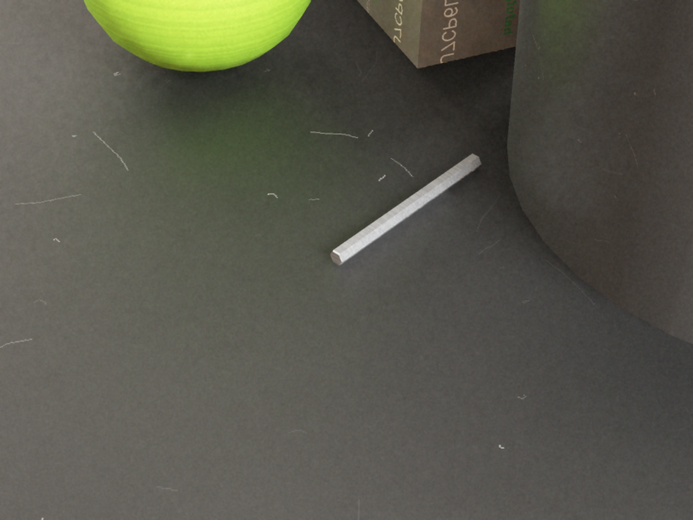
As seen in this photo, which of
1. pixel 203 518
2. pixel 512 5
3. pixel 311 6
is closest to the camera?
pixel 203 518

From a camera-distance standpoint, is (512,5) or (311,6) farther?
(311,6)

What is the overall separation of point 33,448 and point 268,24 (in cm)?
17.1

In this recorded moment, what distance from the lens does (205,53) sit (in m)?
0.447

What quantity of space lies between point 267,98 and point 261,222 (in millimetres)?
68

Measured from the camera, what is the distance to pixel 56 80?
1.547ft

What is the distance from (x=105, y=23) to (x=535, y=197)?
0.155 m

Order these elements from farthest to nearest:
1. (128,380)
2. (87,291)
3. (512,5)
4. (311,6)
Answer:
(311,6) > (512,5) > (87,291) > (128,380)

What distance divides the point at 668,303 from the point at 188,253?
13.8 cm

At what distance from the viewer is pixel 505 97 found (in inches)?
18.52

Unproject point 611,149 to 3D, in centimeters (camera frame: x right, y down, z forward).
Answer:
(7.1, -3.0, 36.4)

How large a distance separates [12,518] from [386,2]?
9.67 inches

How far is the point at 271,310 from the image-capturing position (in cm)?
38.4

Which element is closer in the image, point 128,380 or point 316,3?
point 128,380

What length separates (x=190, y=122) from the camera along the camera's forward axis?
45.4 centimetres

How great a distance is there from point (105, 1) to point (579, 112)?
163 mm

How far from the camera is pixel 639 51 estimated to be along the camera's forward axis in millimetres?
341

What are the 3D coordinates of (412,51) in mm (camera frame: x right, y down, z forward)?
(23, -73, 482)

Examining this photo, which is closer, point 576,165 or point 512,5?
point 576,165

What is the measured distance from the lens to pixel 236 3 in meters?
0.434

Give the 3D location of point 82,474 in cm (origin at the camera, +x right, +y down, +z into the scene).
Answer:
(-6.5, 5.3, 33.7)

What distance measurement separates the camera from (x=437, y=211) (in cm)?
42.1

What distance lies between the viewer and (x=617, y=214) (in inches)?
14.69
